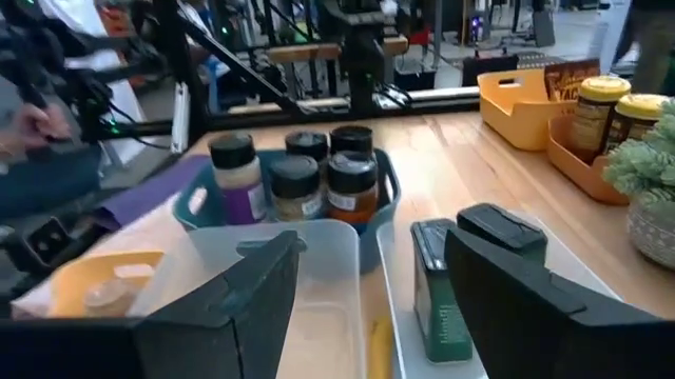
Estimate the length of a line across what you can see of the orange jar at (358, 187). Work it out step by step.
True span ≈ 4.3 cm
Edges: (328, 187), (377, 187)
Span in pixels = 377 - 328 = 49 px
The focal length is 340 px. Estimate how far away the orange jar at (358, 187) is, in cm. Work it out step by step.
Distance from the camera = focal length * true span / span in pixels = 340 * 4.3 / 49 = 29.8 cm
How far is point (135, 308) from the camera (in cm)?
20.5
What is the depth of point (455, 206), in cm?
41.4
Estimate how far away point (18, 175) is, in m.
1.550
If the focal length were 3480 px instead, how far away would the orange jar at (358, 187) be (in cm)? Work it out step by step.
Distance from the camera = focal length * true span / span in pixels = 3480 * 4.3 / 49 = 305.4 cm
